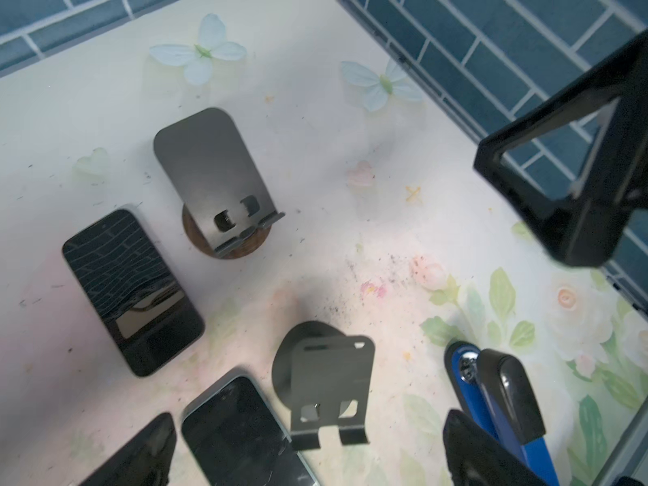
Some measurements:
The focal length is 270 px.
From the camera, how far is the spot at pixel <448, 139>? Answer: 37.6 centimeters.
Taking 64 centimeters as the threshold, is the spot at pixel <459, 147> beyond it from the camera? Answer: No.
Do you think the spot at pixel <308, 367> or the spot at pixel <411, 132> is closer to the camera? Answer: The spot at pixel <308, 367>.
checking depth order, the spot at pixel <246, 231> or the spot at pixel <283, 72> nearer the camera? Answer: The spot at pixel <246, 231>.
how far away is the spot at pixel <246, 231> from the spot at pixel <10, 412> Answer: 24.7 centimeters.
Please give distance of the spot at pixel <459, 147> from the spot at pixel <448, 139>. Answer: 1.6 centimeters.
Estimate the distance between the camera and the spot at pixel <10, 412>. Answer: 20.5 centimeters.
